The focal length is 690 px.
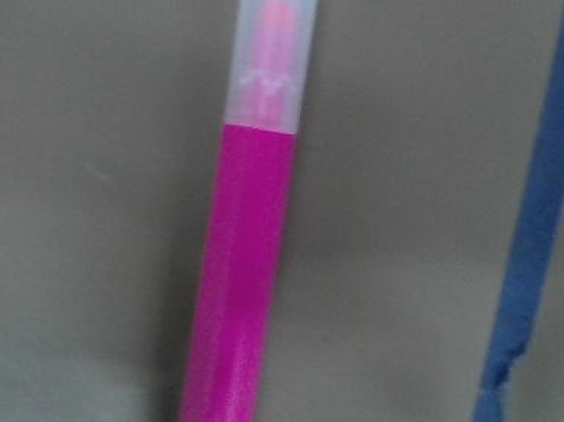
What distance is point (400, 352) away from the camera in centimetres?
16.1

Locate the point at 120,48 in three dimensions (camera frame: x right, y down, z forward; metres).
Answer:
(-0.034, -0.034, 0.148)

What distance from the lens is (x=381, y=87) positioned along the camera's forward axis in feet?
0.507

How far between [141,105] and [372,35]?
0.172ft

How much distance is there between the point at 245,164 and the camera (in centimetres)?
14.4

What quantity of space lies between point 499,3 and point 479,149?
32mm

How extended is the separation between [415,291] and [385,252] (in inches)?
0.46

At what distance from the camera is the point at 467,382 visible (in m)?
0.164

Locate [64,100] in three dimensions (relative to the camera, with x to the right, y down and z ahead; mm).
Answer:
(-46, -23, 148)

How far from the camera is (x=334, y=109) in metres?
0.154

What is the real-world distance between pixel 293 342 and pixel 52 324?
54 mm

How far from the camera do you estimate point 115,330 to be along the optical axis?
15.5cm

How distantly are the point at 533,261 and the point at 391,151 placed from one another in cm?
4.3

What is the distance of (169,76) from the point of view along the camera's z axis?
0.150 metres

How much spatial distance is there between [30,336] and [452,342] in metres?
0.096

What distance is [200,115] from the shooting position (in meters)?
0.152

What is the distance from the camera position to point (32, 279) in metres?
0.152

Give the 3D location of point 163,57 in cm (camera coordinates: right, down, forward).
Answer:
(-2.5, -3.3, 14.9)
